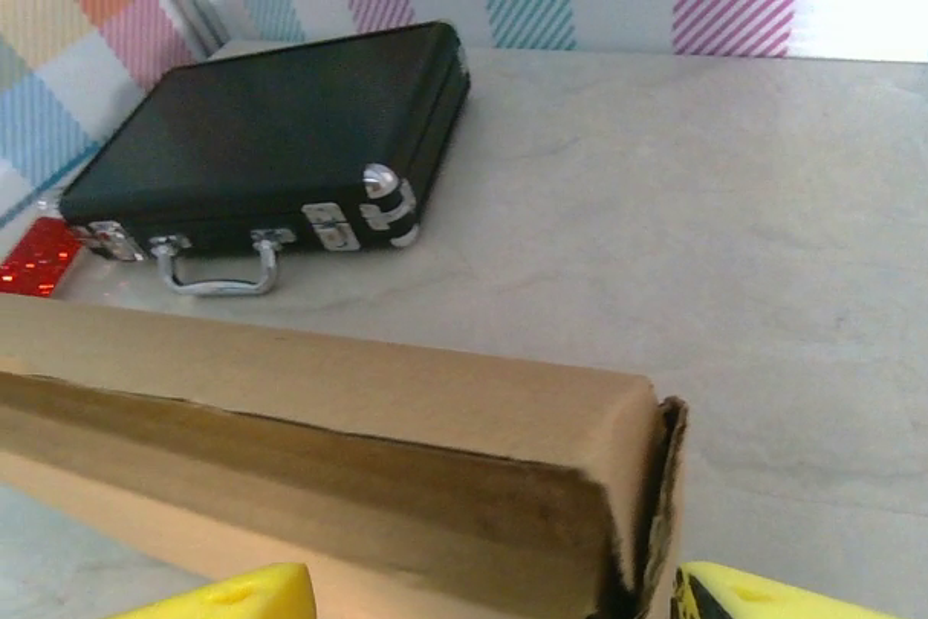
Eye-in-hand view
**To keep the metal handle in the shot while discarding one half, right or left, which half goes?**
right

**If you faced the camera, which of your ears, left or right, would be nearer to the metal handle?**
right

